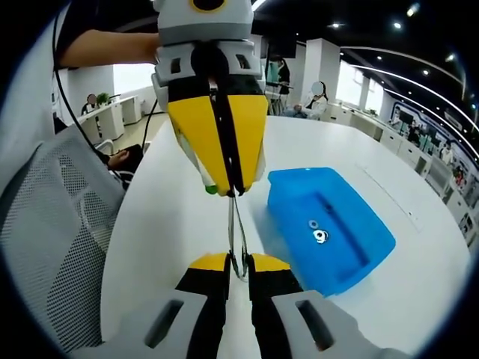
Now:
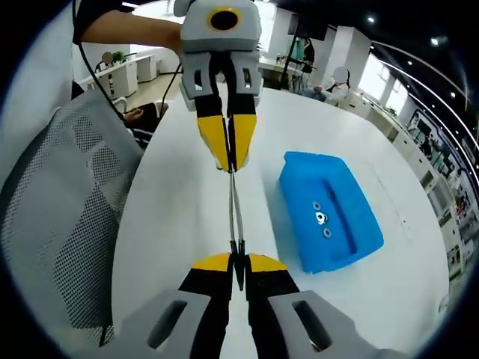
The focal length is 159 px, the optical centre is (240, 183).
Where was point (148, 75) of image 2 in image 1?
[133, 117]
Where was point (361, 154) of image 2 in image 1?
[351, 160]
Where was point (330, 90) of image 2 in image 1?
[310, 107]
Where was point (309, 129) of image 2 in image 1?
[293, 147]
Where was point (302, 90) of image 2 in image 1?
[283, 112]
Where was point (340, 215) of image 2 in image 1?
[342, 228]
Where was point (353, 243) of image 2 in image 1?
[362, 255]
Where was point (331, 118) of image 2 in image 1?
[315, 132]
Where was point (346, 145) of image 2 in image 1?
[334, 155]
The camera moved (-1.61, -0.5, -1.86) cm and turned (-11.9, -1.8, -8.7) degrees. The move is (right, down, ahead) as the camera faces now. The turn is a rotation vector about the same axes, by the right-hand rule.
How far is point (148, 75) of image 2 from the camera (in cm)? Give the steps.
Same point in image 1: (133, 117)
Lens distortion: too large to triangulate
Depth by eye ≈ 266.5 cm
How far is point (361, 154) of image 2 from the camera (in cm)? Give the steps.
Same point in image 1: (351, 160)
Lens distortion: too large to triangulate
Depth by eye ≈ 38.5 cm
